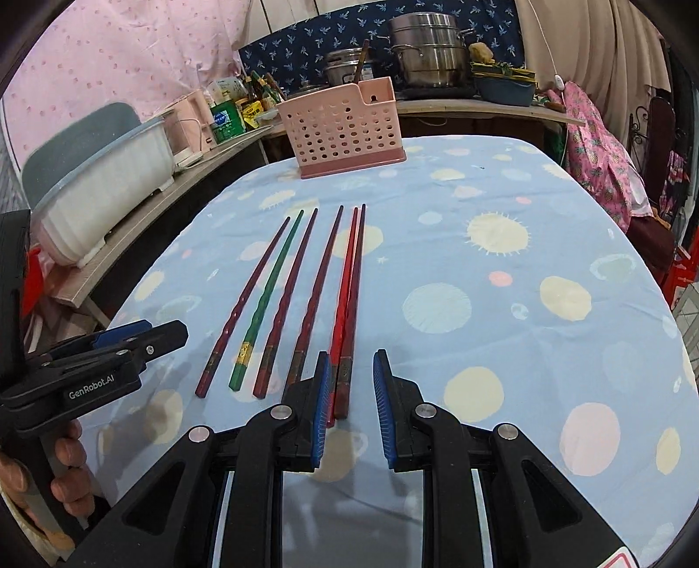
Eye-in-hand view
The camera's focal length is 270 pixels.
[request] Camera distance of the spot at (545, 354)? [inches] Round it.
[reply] 5in
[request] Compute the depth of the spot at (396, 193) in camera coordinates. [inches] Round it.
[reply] 12in
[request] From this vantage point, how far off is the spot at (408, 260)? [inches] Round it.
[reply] 9in
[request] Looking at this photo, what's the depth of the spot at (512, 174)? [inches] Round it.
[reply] 12in
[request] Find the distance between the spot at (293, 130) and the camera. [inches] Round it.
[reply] 15in
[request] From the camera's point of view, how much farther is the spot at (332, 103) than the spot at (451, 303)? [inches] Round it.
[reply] 6in
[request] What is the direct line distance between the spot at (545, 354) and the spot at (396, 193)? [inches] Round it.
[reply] 10in
